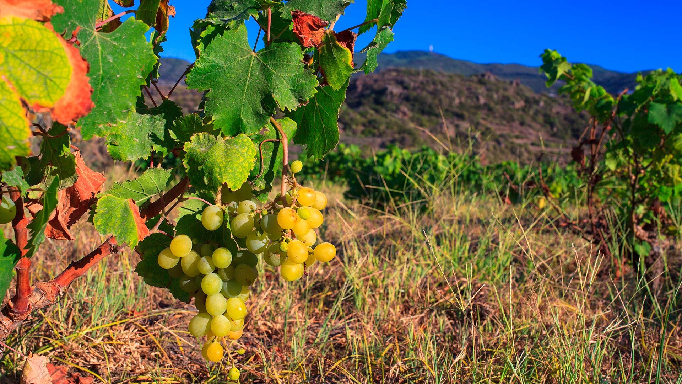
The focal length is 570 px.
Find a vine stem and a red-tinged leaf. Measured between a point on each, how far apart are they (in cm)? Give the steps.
Vine stem: pixel (283, 158), depth ≈ 54.5 cm
Red-tinged leaf: pixel (75, 200), depth ≈ 58.4 cm
Gap in the image plane ≈ 22.2 cm
Depth gap = 58.4 - 54.5 = 3.9 cm
Distance = √(gap in the image plane² + depth gap²) = √(22.2² + 3.9²) = 22.5 cm
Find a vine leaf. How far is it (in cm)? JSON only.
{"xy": [250, 81], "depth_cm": 53.1}
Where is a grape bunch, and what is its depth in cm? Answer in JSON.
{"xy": [238, 267], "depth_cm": 58.0}
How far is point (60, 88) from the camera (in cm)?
38.0
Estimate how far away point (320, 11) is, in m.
0.531
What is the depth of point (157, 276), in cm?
62.5
